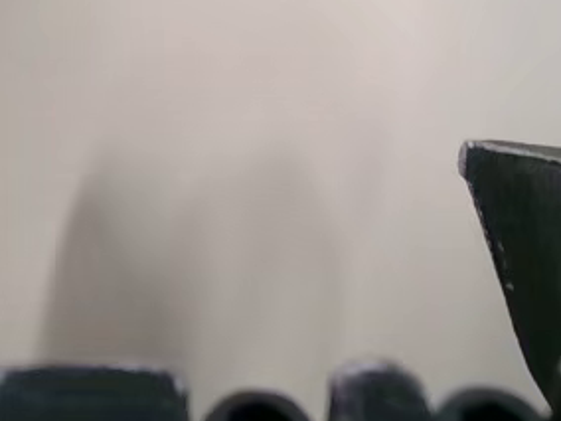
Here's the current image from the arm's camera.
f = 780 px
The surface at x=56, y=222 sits 12.0 centimetres from the camera.
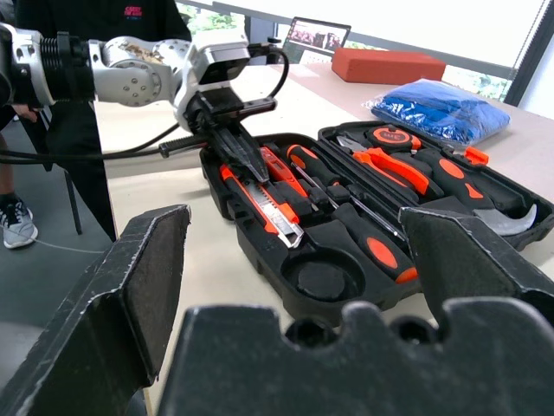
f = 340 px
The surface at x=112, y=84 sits 32.4 centimetres from the camera.
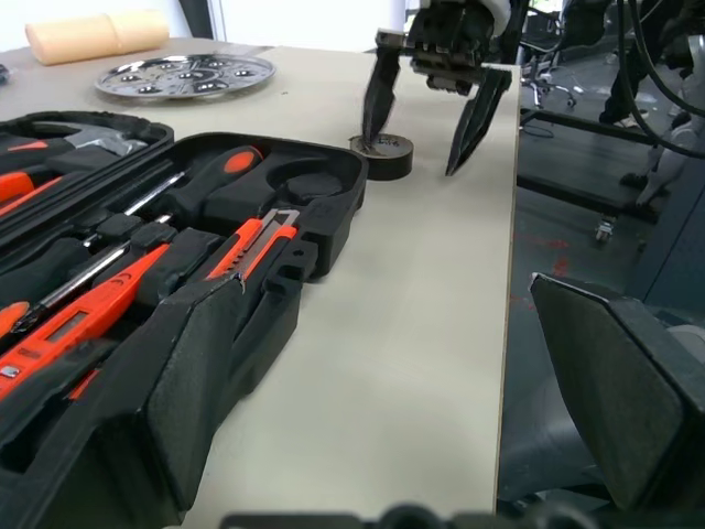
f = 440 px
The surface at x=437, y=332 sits 18.4 centimetres from the camera.
